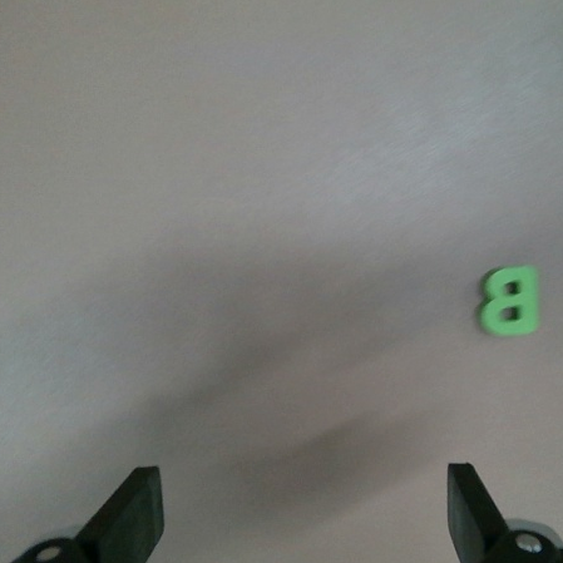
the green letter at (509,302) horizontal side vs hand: right
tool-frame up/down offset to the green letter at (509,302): 0.049 m up
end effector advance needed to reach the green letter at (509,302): 0.062 m
